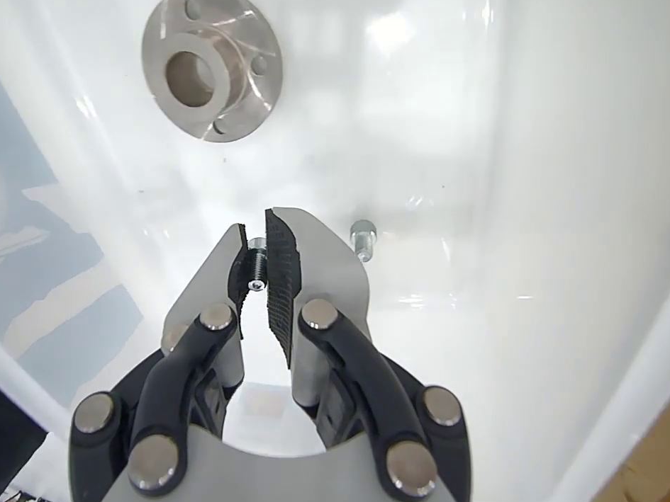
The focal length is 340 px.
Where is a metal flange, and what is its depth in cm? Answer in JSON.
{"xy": [212, 62], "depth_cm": 11.1}
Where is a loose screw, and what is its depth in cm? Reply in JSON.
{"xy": [363, 238], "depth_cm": 15.7}
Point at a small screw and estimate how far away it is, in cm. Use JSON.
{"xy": [254, 267], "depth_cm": 12.0}
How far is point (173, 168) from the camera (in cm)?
17.1
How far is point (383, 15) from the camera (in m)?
0.114
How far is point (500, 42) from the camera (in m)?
0.110
